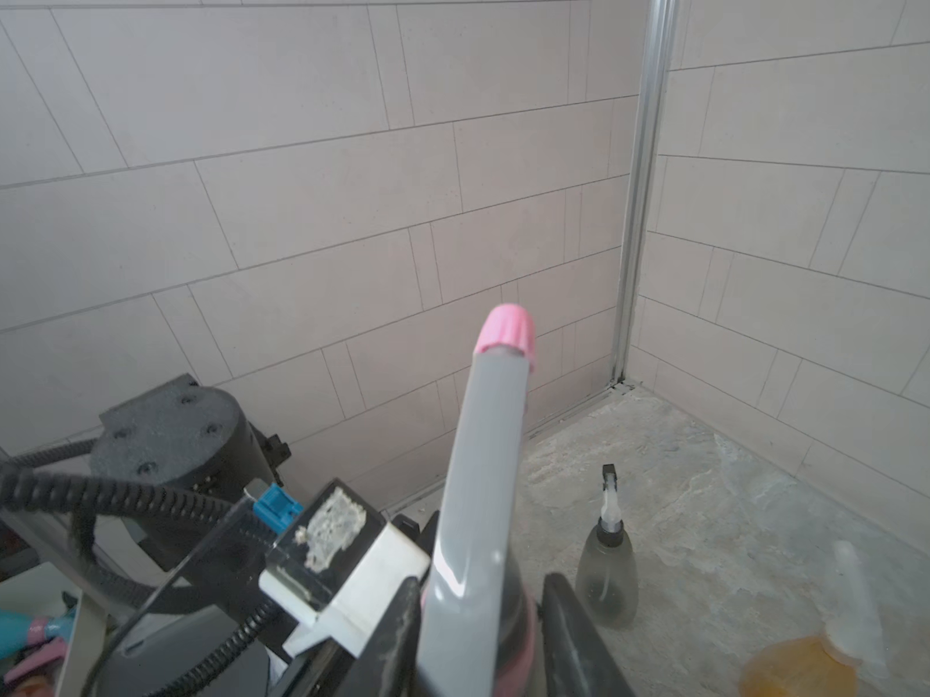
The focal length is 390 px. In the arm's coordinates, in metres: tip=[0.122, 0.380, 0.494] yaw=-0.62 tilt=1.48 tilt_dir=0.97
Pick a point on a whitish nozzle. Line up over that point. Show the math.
Whitish nozzle: pixel (854, 632)
Going straight down, the gripper lands at: (485, 593)
Offset right in the picture ~ 0.272 m
Offset up in the picture ~ 0.118 m (measured parallel to the ground, though from here the point appears below the landing spot)
Picture right, in the arm's axes = (cos(yaw), sin(yaw)) = (cos(-0.62), sin(-0.62)) = (0.814, -0.581)
Picture up, in the arm's axes = (-sin(yaw), cos(yaw)) = (0.581, 0.814)
Move = offset right * picture right + offset up * picture up = 0.272 * (0.814, -0.581) + 0.118 * (0.581, 0.814) = (0.290, -0.062) m
Goal = tip + move = (0.122, 0.380) + (0.290, -0.062) = (0.412, 0.318) m
Distance to move = sqrt(0.290**2 + (-0.062)**2) = 0.297 m
Lined up before moving (within 0.02 m)? 0.297 >= 0.02, so no
